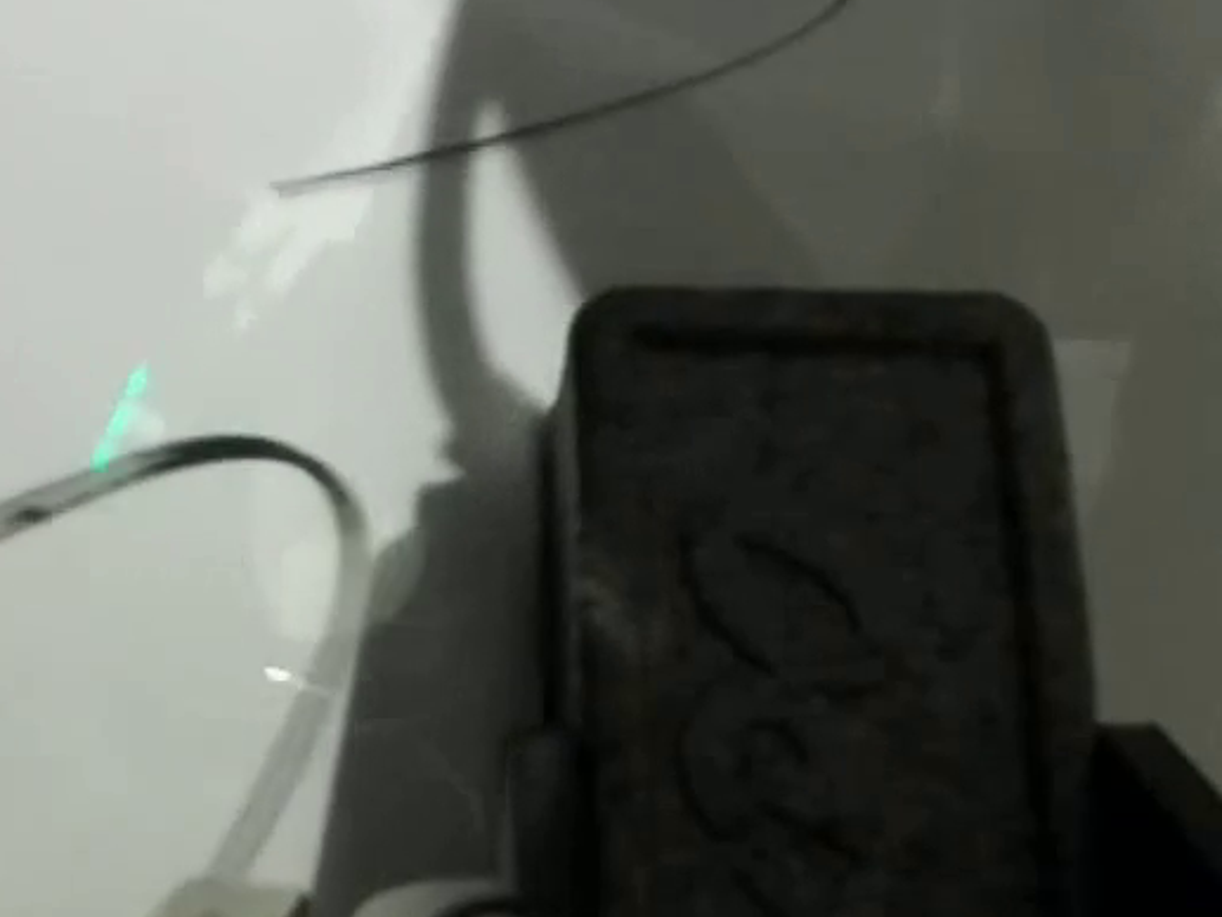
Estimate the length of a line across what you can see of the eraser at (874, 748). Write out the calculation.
Physical size: about 5.0 cm
Edges: (550, 791), (1094, 719)
Apparent size = sqrt((1094 - 550)^2 + (791 - 719)^2) = 549 px
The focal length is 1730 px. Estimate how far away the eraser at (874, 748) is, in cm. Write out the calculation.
Depth = focal length * physical size / apparent size = 1730 * 5.0 / 549 = 15.8 cm
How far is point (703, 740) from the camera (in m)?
0.153
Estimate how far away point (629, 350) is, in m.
0.175
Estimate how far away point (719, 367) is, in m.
0.174
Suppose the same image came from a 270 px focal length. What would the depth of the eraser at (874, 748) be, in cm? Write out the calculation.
Depth = focal length * physical size / apparent size = 270 * 5.0 / 549 = 2.5 cm
